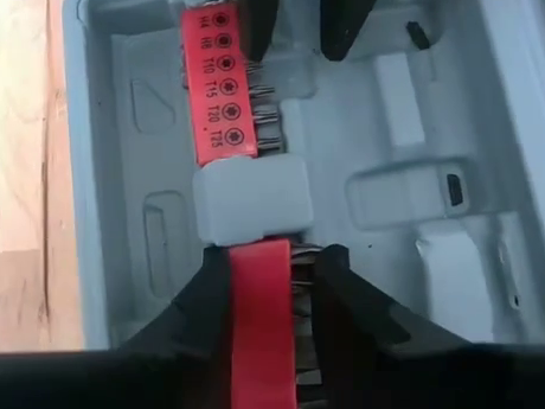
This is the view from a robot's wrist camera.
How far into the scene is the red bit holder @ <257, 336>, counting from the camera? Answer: approximately 87 millimetres
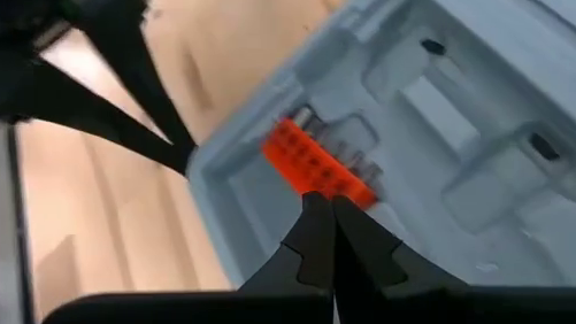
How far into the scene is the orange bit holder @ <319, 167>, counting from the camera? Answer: approximately 132 millimetres
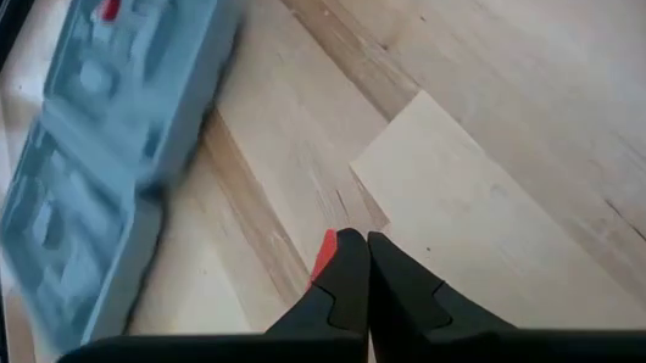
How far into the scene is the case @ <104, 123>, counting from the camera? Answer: approximately 264 millimetres
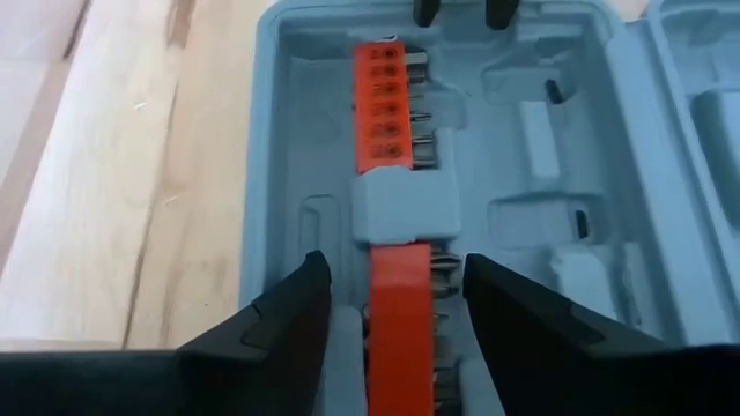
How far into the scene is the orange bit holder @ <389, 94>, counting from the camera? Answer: approximately 117 millimetres
